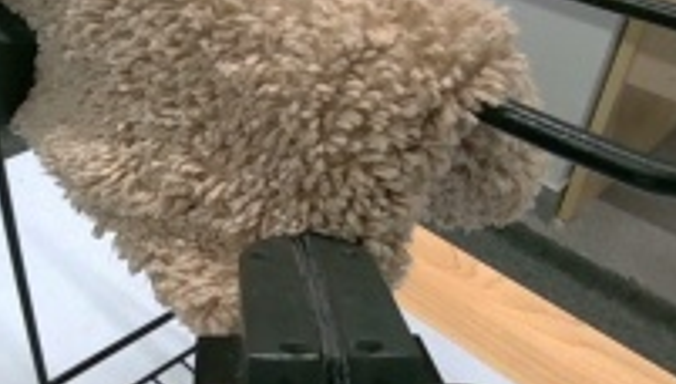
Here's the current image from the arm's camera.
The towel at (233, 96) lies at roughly 12.4 cm from the camera.
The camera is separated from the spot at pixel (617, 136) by 156.9 cm.
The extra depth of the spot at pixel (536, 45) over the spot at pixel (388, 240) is 134.4 cm.
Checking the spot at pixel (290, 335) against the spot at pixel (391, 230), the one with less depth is the spot at pixel (290, 335).
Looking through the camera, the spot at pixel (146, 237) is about 13.5 cm away.
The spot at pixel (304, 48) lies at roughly 12.8 cm from the camera.
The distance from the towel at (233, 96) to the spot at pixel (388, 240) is 3.6 cm.
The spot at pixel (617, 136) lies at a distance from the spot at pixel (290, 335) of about 159.4 cm.
